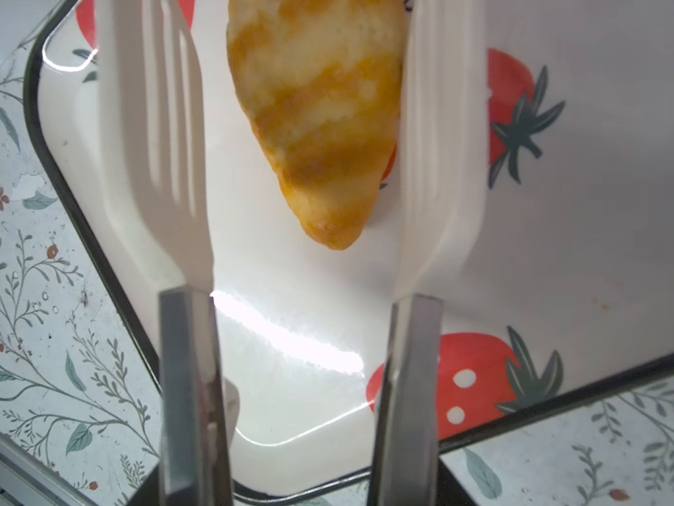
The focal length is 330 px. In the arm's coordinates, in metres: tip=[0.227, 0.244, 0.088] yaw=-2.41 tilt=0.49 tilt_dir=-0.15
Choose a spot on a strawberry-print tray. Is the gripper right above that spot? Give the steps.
Strawberry-print tray: pixel (294, 371)
Going straight down, the gripper lands at: (344, 346)
Error right in the picture ≈ -0.026 m
Error up in the picture ≈ -0.016 m
Picture right, in the arm's axes = (cos(yaw), sin(yaw)) = (cos(-2.41), sin(-2.41)) = (-0.744, -0.668)
Picture up, in the arm's axes = (-sin(yaw), cos(yaw)) = (0.668, -0.744)
Move = error right × picture right + error up × picture up = -0.026 × (-0.744, -0.668) + (-0.016) × (0.668, -0.744) = (0.009, 0.029) m
New position = tip + move = (0.227, 0.244) + (0.009, 0.029) = (0.236, 0.273) m
Length of the move = √(0.009² + 0.029²) = 0.030 m
Lined up (within 0.02 m)? 0.030 ≥ 0.02, so no
